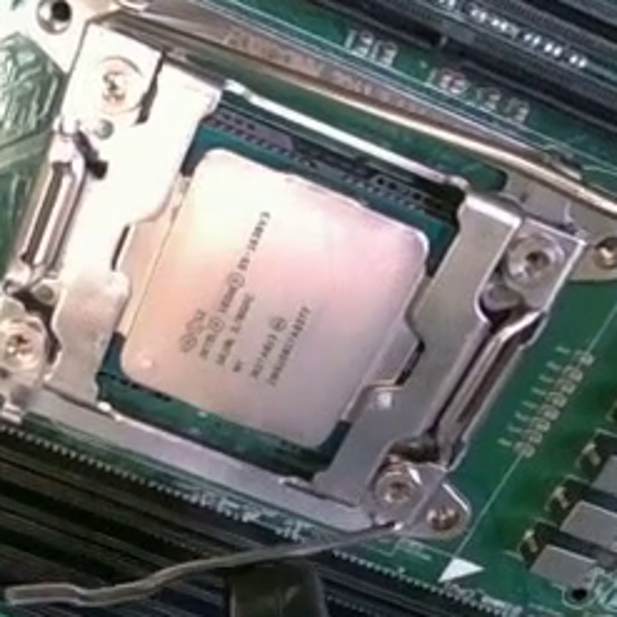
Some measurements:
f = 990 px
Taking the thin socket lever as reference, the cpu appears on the right side in the photo.
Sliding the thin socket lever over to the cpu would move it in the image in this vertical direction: up.
